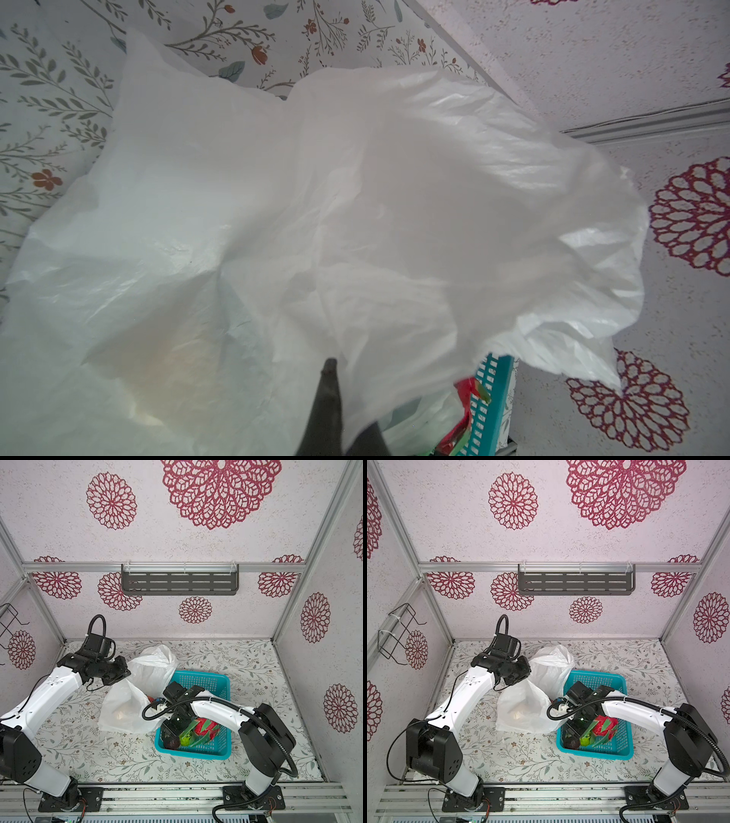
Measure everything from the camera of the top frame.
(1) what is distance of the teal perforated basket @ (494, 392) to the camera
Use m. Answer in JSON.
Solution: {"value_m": 0.402}
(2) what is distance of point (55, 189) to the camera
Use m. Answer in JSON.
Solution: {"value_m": 0.188}
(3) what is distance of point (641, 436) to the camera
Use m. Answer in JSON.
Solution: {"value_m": 0.500}
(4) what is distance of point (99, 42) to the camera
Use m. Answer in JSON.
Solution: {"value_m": 0.197}
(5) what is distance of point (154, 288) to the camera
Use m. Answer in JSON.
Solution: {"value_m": 0.187}
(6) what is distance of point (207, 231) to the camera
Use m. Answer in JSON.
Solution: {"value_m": 0.189}
